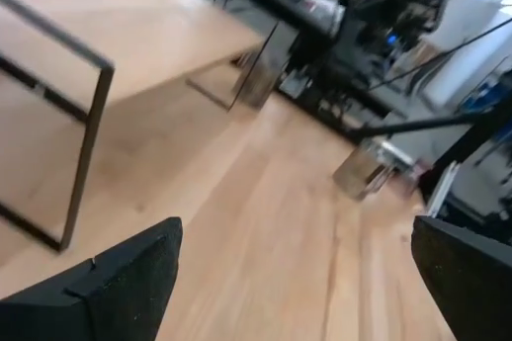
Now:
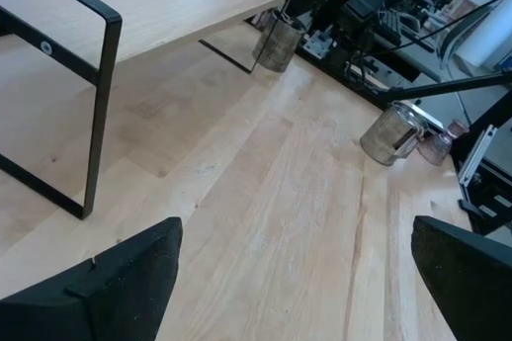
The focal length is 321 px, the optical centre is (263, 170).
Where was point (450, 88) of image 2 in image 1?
[415, 126]
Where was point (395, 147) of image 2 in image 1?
[367, 182]
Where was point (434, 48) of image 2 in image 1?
[401, 90]
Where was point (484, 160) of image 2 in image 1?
[450, 194]
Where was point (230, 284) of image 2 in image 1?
[207, 318]
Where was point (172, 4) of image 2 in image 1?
[158, 50]
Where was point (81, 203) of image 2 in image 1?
[60, 235]
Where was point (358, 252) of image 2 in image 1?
[332, 285]
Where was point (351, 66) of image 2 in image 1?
[325, 105]
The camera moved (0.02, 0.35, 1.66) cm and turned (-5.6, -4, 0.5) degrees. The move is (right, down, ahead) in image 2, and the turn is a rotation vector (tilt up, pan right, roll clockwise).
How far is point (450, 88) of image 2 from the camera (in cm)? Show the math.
Match in image 1: (415, 126)
Lens distortion: small
Without the rotation = (415, 126) rotated by (5.6, 4, -0.5) degrees = (446, 90)
Disparity in x = 446 - 450 = -4 px, too small to triangulate
Depth: about 69.5 cm
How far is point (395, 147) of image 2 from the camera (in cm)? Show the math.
Match in image 1: (367, 182)
Lens distortion: small
Without the rotation = (367, 182) rotated by (5.6, 4, -0.5) degrees = (393, 149)
Disparity in x = 393 - 395 = -2 px, too small to triangulate
Depth: about 55.2 cm
